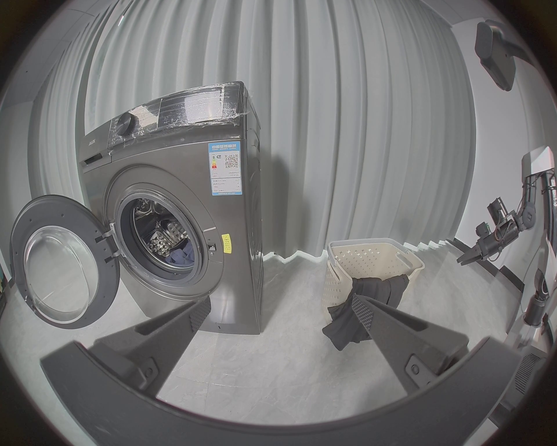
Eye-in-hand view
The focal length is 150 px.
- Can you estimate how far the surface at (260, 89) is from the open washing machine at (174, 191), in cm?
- The Euclidean distance from the open washing machine at (174, 191) to the surface at (260, 89) measures 74.2 centimetres.
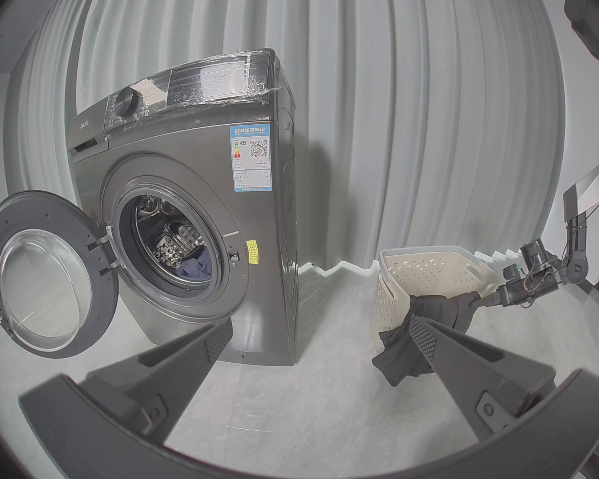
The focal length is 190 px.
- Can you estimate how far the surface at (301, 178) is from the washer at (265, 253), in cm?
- The Euclidean distance from the washer at (265, 253) to the surface at (301, 178) measures 58.2 centimetres.
